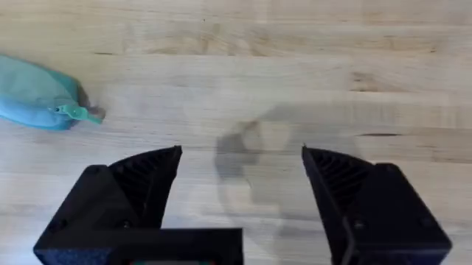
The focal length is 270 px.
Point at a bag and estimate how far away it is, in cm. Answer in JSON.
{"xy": [38, 90], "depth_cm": 33.0}
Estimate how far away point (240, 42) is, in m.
0.379
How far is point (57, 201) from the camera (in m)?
0.396
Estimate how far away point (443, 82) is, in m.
0.358
